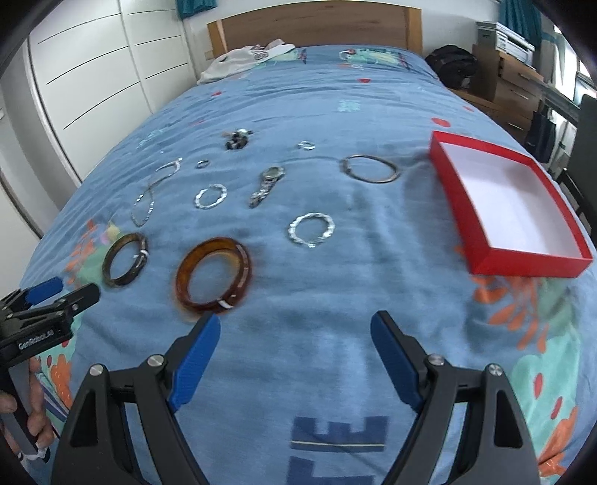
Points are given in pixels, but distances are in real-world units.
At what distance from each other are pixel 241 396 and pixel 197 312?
0.258 feet

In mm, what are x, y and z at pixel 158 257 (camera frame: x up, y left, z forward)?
(-7, 149, 219)

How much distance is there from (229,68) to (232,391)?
4.924 ft

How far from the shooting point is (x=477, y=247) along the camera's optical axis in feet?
0.480

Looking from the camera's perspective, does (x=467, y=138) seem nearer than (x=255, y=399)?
No

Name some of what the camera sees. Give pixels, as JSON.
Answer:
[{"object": "amber bangle", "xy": [213, 275]}, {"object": "empty red box", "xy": [508, 203]}, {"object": "thin silver bangle", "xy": [370, 168]}]

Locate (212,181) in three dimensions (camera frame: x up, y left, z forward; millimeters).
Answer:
(92, 108, 279)

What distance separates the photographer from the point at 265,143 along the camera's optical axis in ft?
1.043

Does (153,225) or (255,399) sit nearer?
(255,399)

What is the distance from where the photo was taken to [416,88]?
0.539 m

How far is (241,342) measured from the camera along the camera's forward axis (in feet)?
0.502

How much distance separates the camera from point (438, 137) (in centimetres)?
24.3

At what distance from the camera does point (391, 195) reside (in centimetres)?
21.7

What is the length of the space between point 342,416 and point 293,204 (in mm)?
191

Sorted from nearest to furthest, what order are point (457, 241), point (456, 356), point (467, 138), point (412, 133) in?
point (456, 356) → point (457, 241) → point (467, 138) → point (412, 133)

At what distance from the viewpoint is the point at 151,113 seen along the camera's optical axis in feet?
3.625

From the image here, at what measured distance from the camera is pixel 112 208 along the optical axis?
0.296m

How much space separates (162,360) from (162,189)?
0.981 feet
